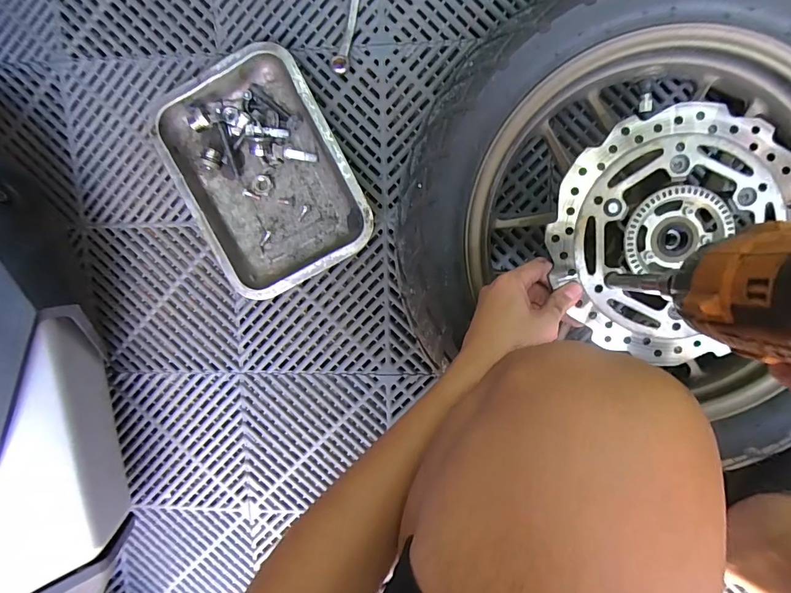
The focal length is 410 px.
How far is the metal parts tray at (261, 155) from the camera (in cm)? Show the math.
Edge pixels: (207, 69), (314, 276)
Physical size ≈ 27.5 cm
Size in the image = √((314 - 207)² + (276 - 69)²) = 233 px
Distance = focal length × physical size / size in the image = 410 × 27.5 / 233 = 48.4 cm
